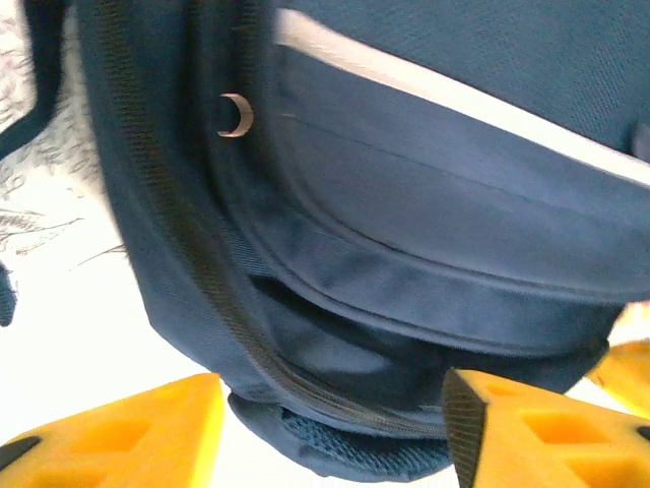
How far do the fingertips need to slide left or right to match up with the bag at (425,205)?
3.2 centimeters to the right

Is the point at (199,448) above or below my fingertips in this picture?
below

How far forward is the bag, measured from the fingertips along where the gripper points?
6.2 centimeters

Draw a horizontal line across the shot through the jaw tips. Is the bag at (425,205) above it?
yes

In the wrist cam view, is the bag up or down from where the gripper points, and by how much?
2.3 centimeters up

